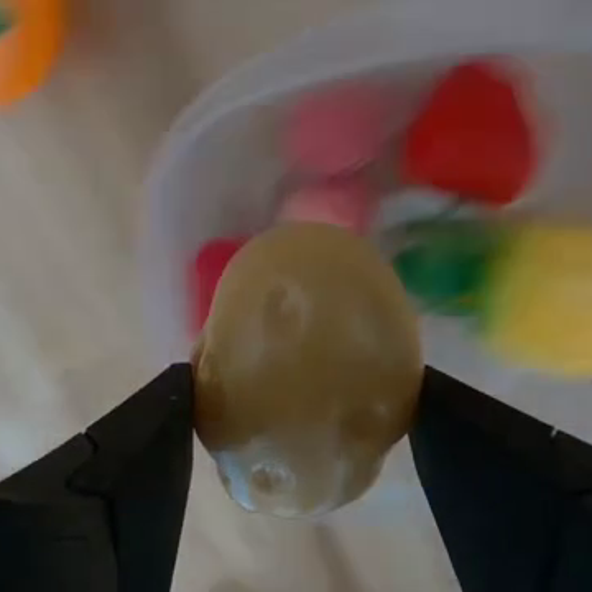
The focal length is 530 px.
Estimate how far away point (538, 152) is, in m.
0.16
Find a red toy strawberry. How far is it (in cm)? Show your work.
Position in the image: (472, 142)
Edge pixels: (458, 194), (498, 66)
Apparent size = sqrt((498 - 458)^2 + (194 - 66)^2) = 134 px
Real size ≈ 3.9 cm
Depth = focal length * real size / apparent size = 530 * 3.9 / 134 = 15.4 cm
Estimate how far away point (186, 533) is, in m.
0.30
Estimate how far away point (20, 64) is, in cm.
15.0
